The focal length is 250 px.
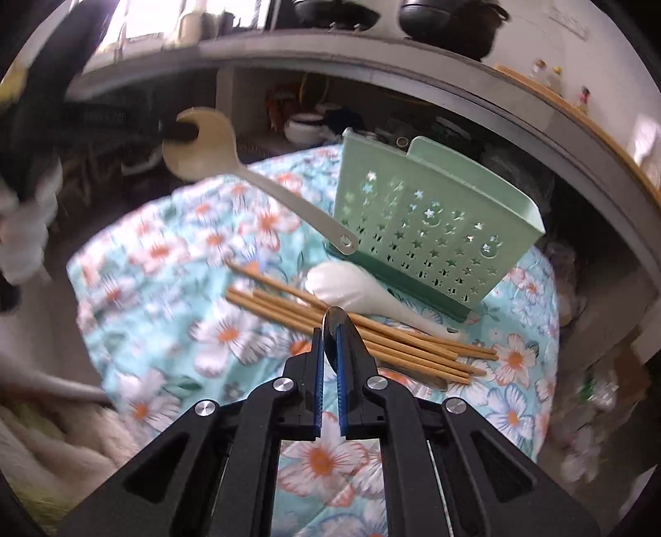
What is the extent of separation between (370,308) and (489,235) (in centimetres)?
12.6

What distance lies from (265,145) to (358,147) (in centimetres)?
78.5

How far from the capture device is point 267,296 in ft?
0.746

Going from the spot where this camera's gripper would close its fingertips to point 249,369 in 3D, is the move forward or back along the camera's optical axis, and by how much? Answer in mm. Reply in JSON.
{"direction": "forward", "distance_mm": 56}

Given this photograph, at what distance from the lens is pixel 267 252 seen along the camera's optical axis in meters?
0.271

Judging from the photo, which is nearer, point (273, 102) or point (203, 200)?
point (203, 200)

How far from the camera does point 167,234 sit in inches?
10.46

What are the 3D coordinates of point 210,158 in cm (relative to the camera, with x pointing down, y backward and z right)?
(-9.0, -17.0, -9.2)

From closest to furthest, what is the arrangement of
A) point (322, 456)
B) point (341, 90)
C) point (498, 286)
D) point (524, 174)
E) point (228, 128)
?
point (322, 456)
point (228, 128)
point (498, 286)
point (524, 174)
point (341, 90)

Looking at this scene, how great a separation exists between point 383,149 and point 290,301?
0.510 ft

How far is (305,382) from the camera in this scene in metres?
0.075

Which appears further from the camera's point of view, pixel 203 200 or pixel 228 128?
pixel 203 200

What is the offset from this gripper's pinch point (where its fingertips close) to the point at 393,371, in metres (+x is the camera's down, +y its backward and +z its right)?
(0.051, -0.077, 0.057)

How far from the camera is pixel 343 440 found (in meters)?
0.161

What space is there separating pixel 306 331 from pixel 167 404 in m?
0.133

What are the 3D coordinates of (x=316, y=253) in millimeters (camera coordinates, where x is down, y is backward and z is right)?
(-21, -279, -12)

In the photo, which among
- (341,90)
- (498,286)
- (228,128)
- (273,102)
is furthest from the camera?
(341,90)

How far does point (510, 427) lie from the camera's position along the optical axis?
0.164 m

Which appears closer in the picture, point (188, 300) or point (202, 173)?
point (202, 173)

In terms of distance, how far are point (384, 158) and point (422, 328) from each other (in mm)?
165

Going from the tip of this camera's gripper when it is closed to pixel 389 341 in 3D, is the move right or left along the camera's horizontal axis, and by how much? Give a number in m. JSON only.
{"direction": "right", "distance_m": 0.055}

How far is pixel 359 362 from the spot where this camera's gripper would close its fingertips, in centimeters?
4.8

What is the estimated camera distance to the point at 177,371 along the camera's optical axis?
166mm

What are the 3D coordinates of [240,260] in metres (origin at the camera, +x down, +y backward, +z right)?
(-0.013, -0.256, -0.091)

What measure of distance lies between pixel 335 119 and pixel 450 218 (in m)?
0.958

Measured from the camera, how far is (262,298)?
0.747ft

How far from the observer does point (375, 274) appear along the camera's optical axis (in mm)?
280
